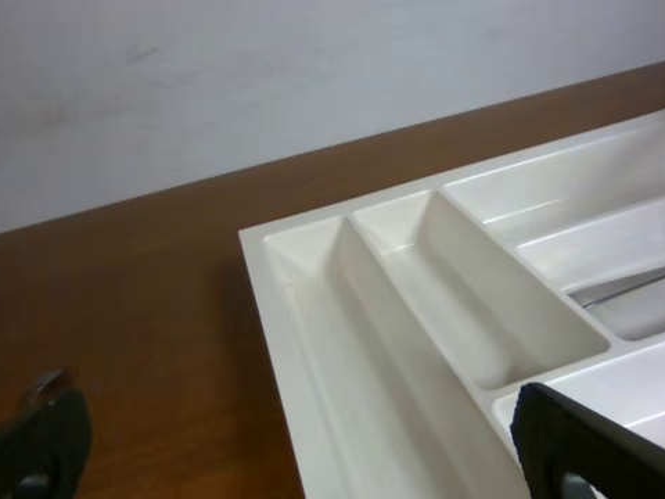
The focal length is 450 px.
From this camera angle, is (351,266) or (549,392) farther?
(351,266)

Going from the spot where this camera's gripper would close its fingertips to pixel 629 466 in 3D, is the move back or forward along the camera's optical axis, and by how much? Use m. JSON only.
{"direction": "back", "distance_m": 0.029}

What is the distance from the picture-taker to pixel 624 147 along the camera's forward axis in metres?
0.431

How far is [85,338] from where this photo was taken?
14.40 inches

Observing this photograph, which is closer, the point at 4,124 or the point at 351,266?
the point at 351,266

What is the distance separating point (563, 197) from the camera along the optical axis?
43.4cm

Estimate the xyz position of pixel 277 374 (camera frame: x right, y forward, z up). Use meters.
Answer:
(-0.031, 0.250, -0.070)

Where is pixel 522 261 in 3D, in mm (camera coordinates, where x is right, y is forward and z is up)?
(123, 300, -8)

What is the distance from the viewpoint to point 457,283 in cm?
36.0

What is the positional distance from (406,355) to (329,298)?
0.094 meters

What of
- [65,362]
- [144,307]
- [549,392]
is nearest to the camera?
[549,392]

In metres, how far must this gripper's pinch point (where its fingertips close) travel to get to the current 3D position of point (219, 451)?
0.203

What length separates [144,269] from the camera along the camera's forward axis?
1.443 feet

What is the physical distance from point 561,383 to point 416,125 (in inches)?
18.91

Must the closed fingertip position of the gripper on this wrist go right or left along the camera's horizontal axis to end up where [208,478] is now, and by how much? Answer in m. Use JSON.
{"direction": "left", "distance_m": 0.065}

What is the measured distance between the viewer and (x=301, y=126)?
603mm

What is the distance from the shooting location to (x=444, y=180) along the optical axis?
40.2cm

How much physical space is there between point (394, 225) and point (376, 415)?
173mm

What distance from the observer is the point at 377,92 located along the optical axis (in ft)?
2.003

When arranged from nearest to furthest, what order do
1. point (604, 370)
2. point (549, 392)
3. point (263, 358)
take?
point (549, 392), point (604, 370), point (263, 358)

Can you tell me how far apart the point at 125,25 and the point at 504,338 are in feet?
1.644

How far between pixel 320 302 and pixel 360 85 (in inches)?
13.93

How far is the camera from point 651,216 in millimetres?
343

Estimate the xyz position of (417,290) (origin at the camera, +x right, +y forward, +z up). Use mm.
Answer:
(67, 362, -32)

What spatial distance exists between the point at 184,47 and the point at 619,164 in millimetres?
478

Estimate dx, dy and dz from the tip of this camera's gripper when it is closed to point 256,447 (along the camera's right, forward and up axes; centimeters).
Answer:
(-3.9, 17.2, -8.5)

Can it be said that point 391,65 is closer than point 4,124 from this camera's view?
No
